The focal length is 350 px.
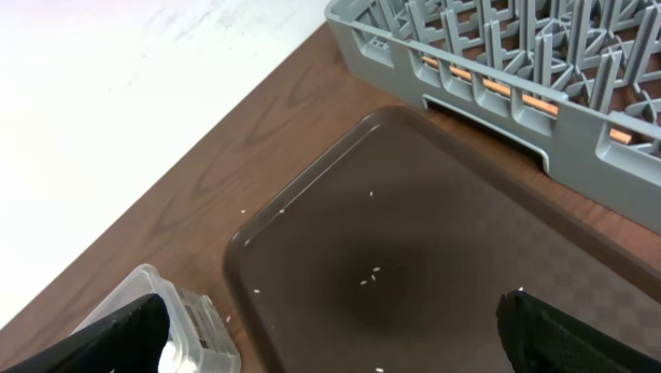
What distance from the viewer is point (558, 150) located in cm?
28.7

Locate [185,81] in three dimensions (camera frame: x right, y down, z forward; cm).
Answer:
(-22.7, -16.5, 54.9)

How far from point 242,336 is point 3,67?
434 millimetres

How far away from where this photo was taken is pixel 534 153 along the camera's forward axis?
1.107ft

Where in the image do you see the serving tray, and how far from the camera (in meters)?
[472,230], 0.328 meters

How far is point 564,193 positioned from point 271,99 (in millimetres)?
434

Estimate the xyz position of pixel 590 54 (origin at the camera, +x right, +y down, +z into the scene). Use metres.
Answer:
(0.271, -0.137, 0.357)

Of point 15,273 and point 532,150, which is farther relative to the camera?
point 15,273

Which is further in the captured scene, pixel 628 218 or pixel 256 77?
pixel 256 77

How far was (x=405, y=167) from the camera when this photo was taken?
395 millimetres

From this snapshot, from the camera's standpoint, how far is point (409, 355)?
30.1 centimetres

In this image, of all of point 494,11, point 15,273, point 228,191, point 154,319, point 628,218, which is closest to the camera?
point 154,319

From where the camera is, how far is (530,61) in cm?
37.7

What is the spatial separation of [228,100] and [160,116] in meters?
0.112

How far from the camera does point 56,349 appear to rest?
62mm

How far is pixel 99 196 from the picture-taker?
22.44 inches

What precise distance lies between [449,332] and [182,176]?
47.3cm

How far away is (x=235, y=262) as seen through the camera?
43.4 cm
